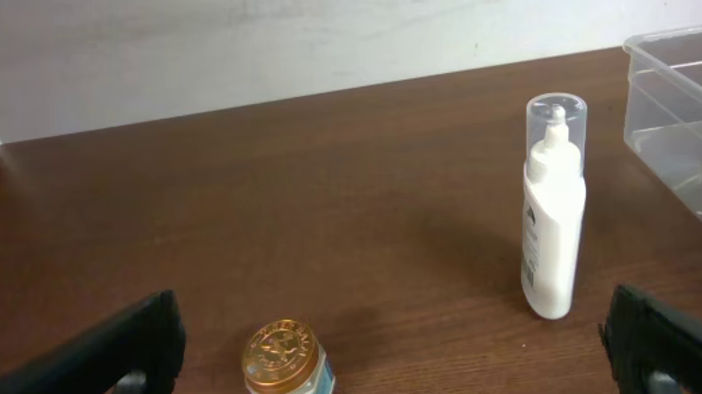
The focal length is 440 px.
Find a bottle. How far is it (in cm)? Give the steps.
Location: (554, 184)
Opposite edges: (524, 205), (584, 207)
Span in the image = sqrt((584 - 524)^2 + (207 - 205)^2) = 60 px
Physical span ≈ 3.0 cm
Distance from the camera = focal length * physical span / span in the image = 440 * 3.0 / 60 = 22.0 cm
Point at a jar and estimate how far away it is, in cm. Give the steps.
Location: (284, 362)
Opposite edges: (242, 358), (326, 358)
Span in the image = 326 - 242 = 84 px
Physical span ≈ 4.3 cm
Distance from the camera = focal length * physical span / span in the image = 440 * 4.3 / 84 = 22.5 cm
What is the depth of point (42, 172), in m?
0.540
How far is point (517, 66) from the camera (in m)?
0.614
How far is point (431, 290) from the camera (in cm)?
30.9
